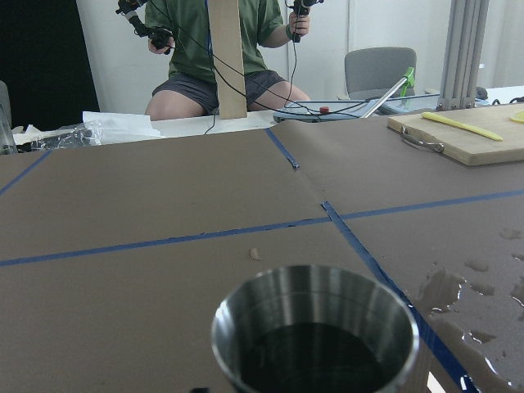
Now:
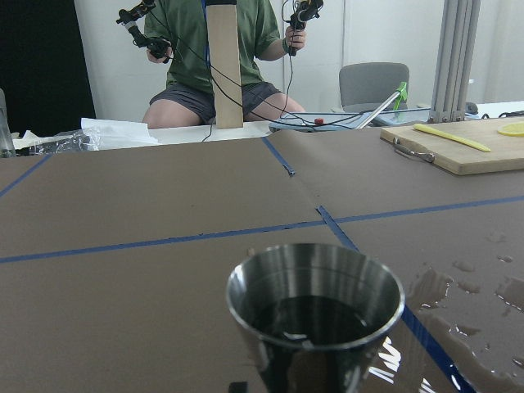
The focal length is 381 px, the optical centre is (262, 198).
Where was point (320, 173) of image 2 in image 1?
[325, 165]
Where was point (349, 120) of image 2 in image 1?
[355, 108]
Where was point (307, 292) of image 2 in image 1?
[306, 319]
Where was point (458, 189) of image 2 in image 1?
[469, 181]
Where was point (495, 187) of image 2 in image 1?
[508, 179]
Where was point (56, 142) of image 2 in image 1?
[58, 137]
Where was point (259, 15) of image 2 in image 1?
[262, 2]
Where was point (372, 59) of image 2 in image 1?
[378, 44]
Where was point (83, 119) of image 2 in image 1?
[84, 113]
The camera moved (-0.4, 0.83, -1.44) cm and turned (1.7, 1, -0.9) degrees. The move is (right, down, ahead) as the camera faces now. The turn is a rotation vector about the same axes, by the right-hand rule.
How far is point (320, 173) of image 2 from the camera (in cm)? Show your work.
Same point in image 1: (325, 165)
Lens distortion: small
With the camera's turn undone = (325, 165) rotated by (-1.7, -1, 0.9) degrees = (318, 177)
Shift in y = 177 - 173 = 4 px, too small to triangulate
Estimated depth ≈ 55.0 cm
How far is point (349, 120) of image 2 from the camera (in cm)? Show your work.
Same point in image 1: (355, 108)
Lens distortion: small
With the camera's turn undone = (355, 108) rotated by (-1.7, -1, 0.9) degrees = (349, 122)
Shift in y = 122 - 120 = 2 px, too small to triangulate
Estimated depth ≈ 122.1 cm
